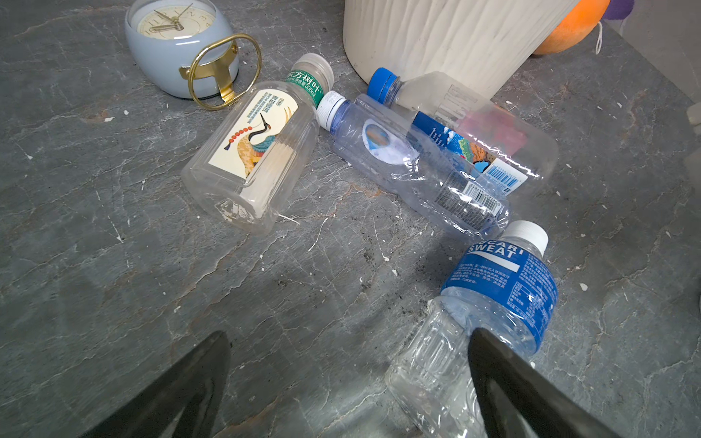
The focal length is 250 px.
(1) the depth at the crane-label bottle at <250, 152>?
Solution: 16cm.
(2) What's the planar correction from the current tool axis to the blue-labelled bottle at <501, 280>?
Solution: Right 10cm, then down 2cm.
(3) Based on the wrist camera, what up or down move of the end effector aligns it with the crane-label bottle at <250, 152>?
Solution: Up 5cm.
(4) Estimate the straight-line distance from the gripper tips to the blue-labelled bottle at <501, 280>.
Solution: 11cm.
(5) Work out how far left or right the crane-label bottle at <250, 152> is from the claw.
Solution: Left 6cm.
